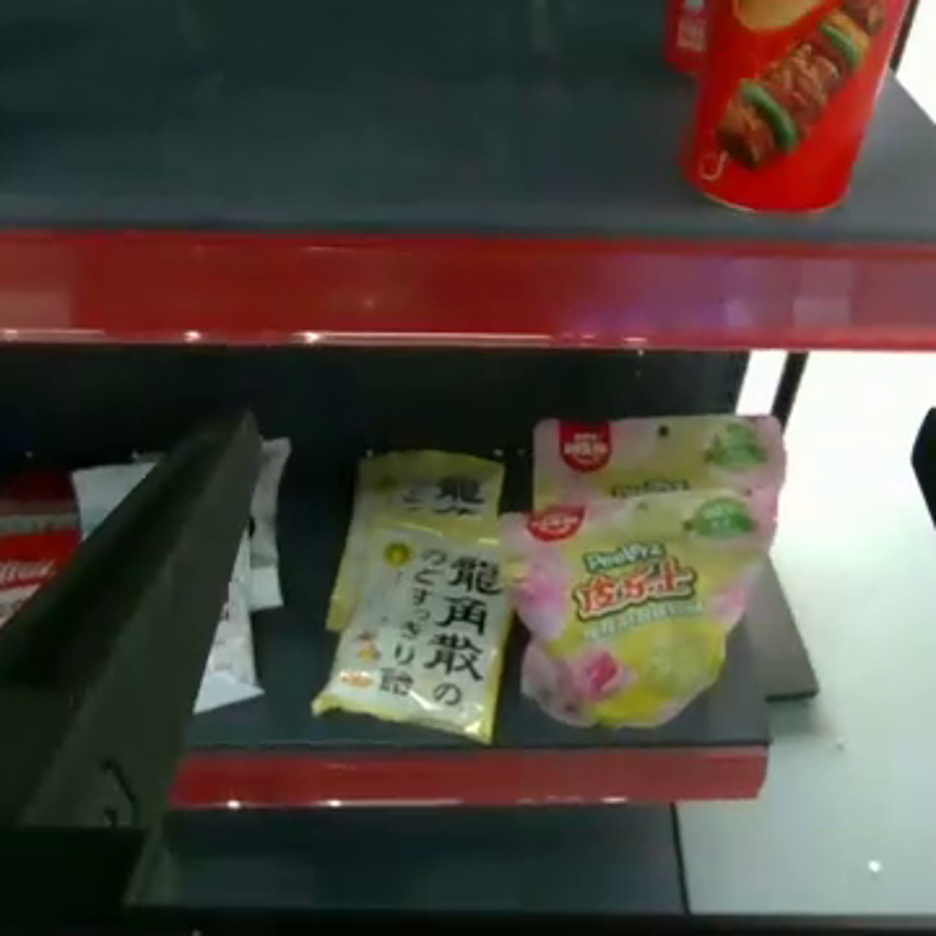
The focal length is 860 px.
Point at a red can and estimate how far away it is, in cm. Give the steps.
Position in the image: (799, 50)
Edges: (702, 85), (869, 112)
Apparent size = sqrt((869 - 702)^2 + (112 - 85)^2) = 169 px
True size: about 5.8 cm
Depth = focal length * true size / apparent size = 860 * 5.8 / 169 = 29.5 cm
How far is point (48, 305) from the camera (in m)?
0.31
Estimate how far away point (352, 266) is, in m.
0.31
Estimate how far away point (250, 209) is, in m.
0.31
